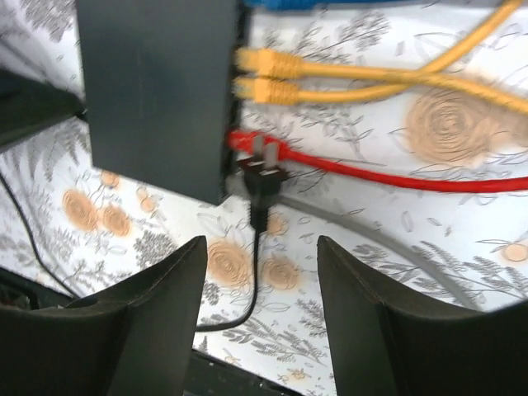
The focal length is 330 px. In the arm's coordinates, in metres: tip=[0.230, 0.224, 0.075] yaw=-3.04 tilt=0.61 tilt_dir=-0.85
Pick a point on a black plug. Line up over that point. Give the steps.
Black plug: pixel (261, 177)
Going straight down, the gripper lands at: (299, 197)
Error right in the picture ~ -0.012 m
Error up in the picture ~ 0.020 m
Picture right, in the arm's axes = (cos(yaw), sin(yaw)) = (cos(-3.04), sin(-3.04)) = (-0.995, -0.101)
Picture up, in the arm's axes = (-sin(yaw), cos(yaw)) = (0.101, -0.995)
Move = error right * picture right + error up * picture up = -0.012 * (-0.995, -0.101) + 0.020 * (0.101, -0.995) = (0.014, -0.019) m
Target = tip + move = (0.230, 0.224) + (0.014, -0.019) = (0.244, 0.205) m
Distance to move = sqrt(0.014**2 + (-0.019)**2) = 0.024 m
Lined up to begin with (within 0.02 m)? 0.024 >= 0.02, so no
